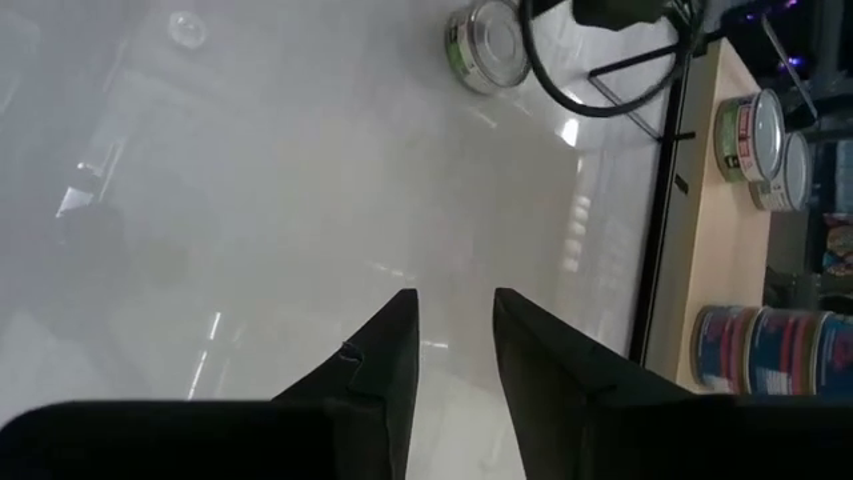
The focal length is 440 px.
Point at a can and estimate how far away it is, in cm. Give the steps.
Location: (748, 126)
Opposite edges: (749, 96), (749, 180)
Span in the image = 180 − 96 = 84 px
Actual span ≈ 7.8 cm
Depth = focal length × actual span / span in the image = 440 × 7.8 / 84 = 40.9 cm
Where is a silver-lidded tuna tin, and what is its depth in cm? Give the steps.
Location: (487, 55)
Opposite edges: (448, 55), (519, 39)
Span in the image = √((519 − 448)² + (55 − 39)²) = 73 px
Actual span ≈ 7.2 cm
Depth = focal length × actual span / span in the image = 440 × 7.2 / 73 = 43.4 cm
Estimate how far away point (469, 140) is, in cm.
42.7
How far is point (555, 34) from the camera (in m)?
0.51
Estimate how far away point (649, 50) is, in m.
0.64
